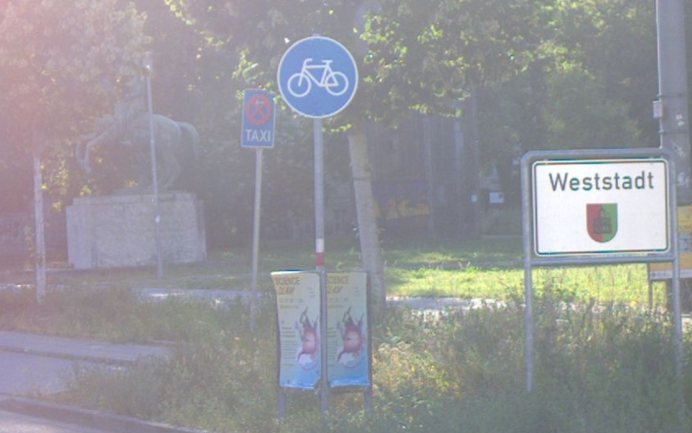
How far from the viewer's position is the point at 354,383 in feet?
67.9

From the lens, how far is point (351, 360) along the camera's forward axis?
2067cm

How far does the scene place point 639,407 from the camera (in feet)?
57.4

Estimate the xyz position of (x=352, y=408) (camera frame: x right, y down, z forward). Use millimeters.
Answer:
(48, 1367, 20386)

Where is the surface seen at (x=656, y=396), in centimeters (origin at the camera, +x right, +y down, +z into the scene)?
(193, 111, 1766)

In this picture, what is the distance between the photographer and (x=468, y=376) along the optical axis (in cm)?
2217

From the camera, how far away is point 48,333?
39.9 meters

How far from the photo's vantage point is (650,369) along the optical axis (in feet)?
64.7

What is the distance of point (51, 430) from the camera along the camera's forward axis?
78.3 ft

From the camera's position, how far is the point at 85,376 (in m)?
31.0

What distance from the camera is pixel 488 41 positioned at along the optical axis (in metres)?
28.1

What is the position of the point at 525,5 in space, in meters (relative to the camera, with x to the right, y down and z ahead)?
(1.77, -2.06, 28.02)
